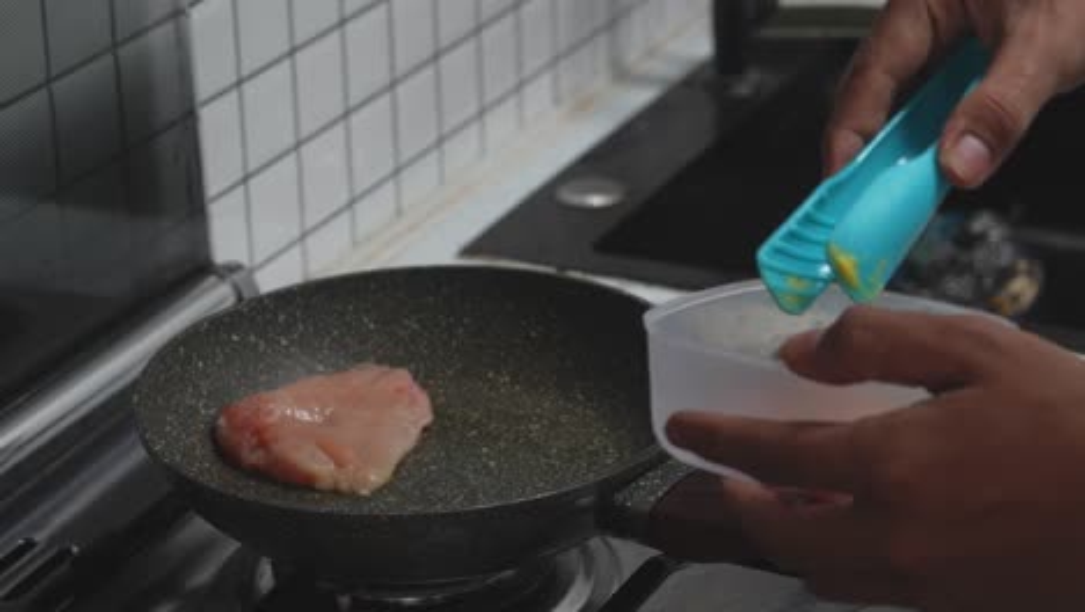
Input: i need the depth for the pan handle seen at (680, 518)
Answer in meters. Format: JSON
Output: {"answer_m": 1.248}
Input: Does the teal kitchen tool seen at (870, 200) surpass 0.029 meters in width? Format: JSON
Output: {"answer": true}
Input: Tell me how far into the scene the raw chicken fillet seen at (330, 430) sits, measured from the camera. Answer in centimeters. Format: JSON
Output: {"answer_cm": 132.5}
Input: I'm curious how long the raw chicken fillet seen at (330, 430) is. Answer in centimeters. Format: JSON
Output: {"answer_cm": 9.3}
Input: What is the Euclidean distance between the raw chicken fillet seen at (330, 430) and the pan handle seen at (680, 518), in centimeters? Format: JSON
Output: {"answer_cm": 17.1}
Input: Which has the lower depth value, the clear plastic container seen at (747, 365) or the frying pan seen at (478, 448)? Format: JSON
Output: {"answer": "clear plastic container"}
